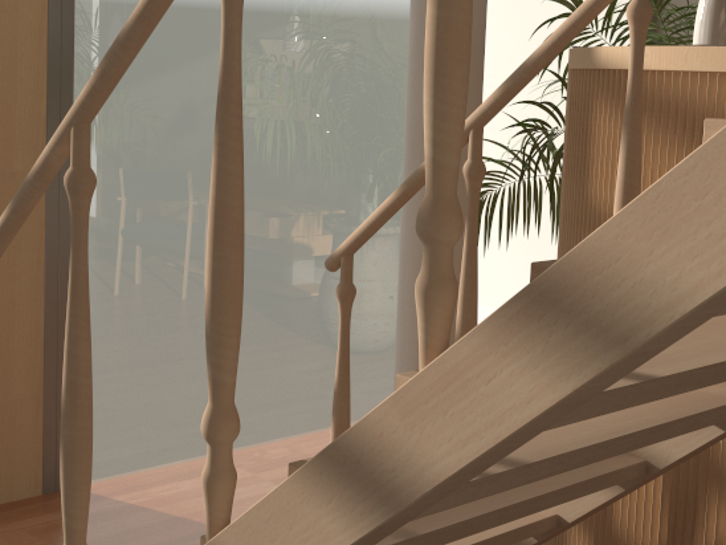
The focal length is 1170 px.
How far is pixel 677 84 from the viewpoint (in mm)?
2352

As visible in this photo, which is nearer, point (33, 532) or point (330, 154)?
point (33, 532)

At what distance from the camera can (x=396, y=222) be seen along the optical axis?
534 cm

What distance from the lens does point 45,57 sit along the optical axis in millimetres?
4127

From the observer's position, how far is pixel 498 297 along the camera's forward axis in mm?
5865

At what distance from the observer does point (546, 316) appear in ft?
3.87

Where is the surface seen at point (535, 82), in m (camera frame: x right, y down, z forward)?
(0.87, -0.95, 5.81)

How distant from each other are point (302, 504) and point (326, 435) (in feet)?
12.0

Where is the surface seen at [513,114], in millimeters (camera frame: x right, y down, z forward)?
(742, -779, 5736)

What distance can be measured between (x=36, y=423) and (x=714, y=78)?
292 centimetres

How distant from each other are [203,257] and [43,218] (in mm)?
695

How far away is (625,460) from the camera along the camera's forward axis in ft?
7.32

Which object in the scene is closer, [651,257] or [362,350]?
[651,257]

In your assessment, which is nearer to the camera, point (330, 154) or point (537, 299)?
point (537, 299)

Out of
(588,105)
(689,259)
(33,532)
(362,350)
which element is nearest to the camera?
(689,259)

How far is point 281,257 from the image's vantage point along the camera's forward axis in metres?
4.94

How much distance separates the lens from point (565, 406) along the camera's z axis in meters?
1.21

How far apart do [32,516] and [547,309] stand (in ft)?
11.1

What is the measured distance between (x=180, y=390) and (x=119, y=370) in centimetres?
29

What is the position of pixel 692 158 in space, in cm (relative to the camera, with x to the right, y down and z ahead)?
(30, -10, 103)

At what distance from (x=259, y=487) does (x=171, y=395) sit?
52cm

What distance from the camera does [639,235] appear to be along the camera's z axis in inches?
42.7

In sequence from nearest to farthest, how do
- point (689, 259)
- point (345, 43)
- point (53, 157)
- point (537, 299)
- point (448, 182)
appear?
point (689, 259)
point (537, 299)
point (448, 182)
point (53, 157)
point (345, 43)
